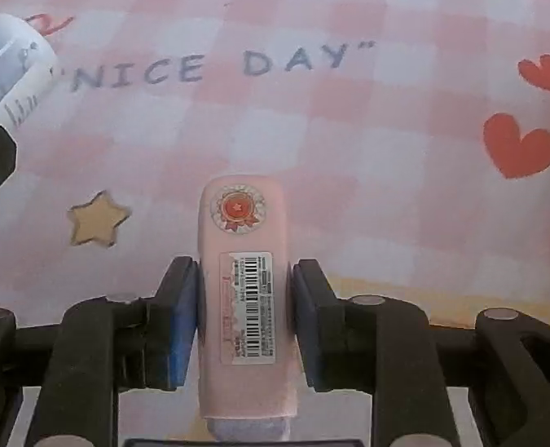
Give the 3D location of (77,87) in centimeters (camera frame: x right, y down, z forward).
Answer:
(-9.4, -6.3, 27.3)

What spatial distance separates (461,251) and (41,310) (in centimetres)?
16.0

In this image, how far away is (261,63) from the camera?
274 millimetres

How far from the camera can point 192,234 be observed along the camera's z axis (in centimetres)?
23.3

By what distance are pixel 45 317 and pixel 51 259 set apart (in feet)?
0.081

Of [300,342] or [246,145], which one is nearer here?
[300,342]

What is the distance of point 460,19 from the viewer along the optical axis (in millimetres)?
281

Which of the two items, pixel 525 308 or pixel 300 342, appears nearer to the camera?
pixel 300 342

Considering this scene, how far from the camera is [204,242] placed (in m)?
0.143

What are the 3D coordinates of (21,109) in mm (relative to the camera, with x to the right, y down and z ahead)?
(-79, -34, 177)

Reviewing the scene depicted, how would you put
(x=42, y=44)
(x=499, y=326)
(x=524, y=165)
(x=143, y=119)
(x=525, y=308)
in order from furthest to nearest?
(x=143, y=119)
(x=524, y=165)
(x=525, y=308)
(x=42, y=44)
(x=499, y=326)

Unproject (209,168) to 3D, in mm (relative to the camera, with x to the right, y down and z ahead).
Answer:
(-27, -22, 248)

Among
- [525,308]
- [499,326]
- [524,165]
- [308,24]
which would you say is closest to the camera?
[499,326]

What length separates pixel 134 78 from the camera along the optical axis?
0.897 ft

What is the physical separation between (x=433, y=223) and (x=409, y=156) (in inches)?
1.26

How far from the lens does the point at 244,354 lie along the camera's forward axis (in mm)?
133

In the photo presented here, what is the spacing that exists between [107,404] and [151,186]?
0.599 ft

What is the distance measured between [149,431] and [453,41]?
217 millimetres

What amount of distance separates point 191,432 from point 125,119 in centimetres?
14.0

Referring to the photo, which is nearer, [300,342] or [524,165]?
[300,342]

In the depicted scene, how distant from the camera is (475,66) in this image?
26.6 cm

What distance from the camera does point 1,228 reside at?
0.780 feet

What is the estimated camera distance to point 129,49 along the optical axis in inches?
11.17
